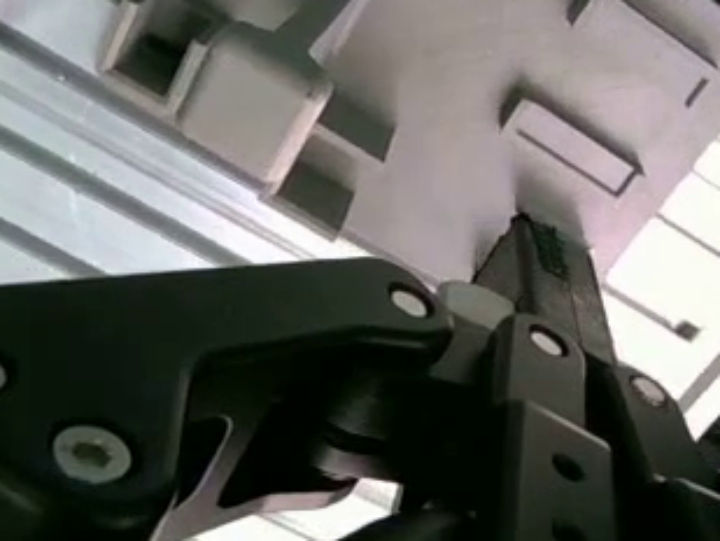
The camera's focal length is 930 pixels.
Need depth of the spot at (387,138) from the camera. Tell me briefly. Approximately 35.7 cm.
The spot at (506,17) vs the spot at (140,336): is the first one nearer the camera? Write 1 for yes and 0 for no. 0
I'd like to know the distance between the spot at (641,143) and the spot at (78,322). Tell me briefly. I'd say 30.3 cm.
is the spot at (641,143) nearer to camera compared to the spot at (78,322)
Write 1 for yes and 0 for no. 0
How far is the spot at (506,17) away from the spot at (150,187)? Tell me briefly. Estimated: 16.4 cm.
Camera distance of the spot at (150,187)? Tell me briefly. Roughly 40.3 cm.
